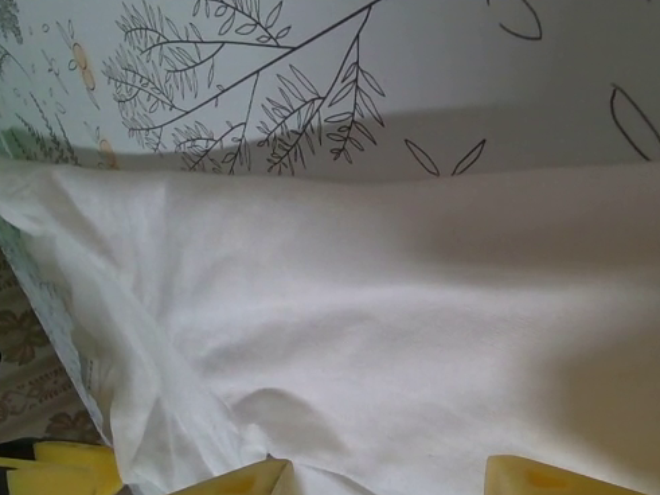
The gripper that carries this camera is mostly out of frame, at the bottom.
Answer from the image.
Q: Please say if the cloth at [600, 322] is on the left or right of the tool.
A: right
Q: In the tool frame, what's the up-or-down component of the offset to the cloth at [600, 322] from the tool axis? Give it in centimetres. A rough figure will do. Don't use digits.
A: up three centimetres
